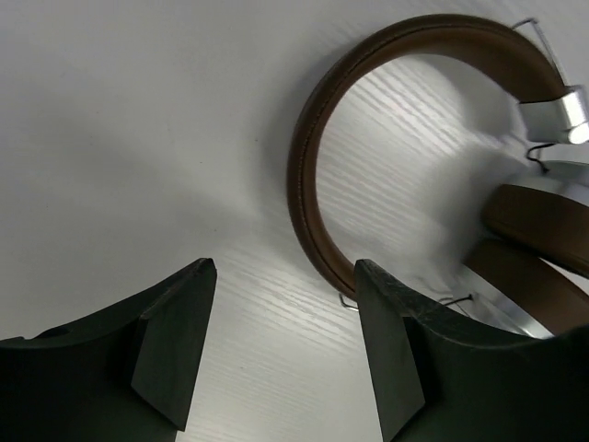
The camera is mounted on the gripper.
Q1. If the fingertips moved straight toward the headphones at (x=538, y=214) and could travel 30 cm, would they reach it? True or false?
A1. True

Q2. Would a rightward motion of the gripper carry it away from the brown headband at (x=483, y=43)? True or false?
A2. False

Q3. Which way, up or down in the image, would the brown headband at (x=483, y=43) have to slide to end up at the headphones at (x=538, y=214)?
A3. Down

